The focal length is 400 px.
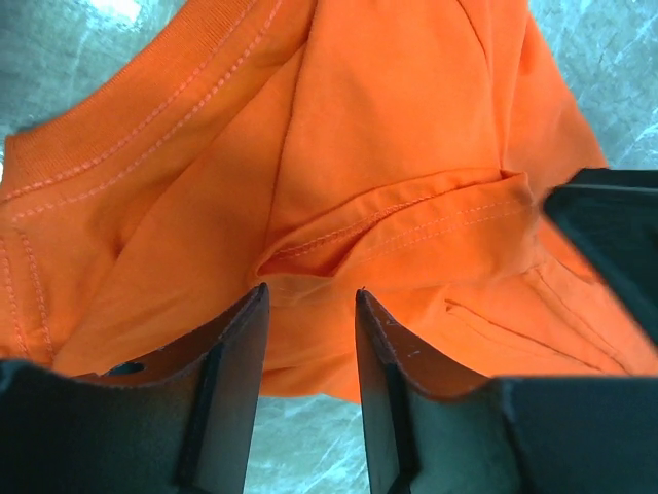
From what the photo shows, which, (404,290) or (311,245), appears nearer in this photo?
(311,245)

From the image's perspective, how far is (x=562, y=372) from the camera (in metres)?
0.374

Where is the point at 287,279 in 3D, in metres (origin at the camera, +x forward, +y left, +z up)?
(0.167, 0.017, -0.012)

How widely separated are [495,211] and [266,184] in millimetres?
113

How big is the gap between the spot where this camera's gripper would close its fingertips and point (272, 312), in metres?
0.044

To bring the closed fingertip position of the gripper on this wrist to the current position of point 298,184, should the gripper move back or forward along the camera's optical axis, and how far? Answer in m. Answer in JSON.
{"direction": "forward", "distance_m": 0.019}

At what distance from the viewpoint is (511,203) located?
19.9 centimetres

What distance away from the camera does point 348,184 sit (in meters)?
0.178

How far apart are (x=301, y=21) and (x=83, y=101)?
8.3cm

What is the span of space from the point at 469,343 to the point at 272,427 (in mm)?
144

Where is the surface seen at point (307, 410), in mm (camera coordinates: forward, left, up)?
(244, 12, -97)

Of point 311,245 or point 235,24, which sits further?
point 311,245

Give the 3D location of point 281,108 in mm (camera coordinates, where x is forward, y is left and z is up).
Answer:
(160, 18, 56)

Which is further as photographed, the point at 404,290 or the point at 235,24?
the point at 404,290

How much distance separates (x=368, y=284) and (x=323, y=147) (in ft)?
0.225

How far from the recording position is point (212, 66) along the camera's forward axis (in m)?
0.147

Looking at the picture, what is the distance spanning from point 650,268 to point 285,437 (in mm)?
205

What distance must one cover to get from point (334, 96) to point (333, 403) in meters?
0.182

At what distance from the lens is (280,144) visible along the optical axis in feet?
0.539

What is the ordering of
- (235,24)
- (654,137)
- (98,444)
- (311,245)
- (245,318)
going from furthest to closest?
(654,137)
(311,245)
(235,24)
(245,318)
(98,444)

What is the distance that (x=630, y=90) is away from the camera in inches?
10.89

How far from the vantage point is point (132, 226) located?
0.152m

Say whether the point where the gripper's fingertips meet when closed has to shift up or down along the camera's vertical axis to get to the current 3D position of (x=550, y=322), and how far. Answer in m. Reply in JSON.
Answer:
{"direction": "down", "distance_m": 0.044}

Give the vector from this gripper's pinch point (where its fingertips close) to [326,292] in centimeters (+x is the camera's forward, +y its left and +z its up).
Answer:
(3.9, -0.5, -0.2)

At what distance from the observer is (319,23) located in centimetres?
14.9

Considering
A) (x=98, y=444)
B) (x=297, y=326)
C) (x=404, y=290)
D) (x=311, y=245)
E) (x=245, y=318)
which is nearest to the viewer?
(x=98, y=444)

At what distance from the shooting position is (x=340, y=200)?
0.178 m
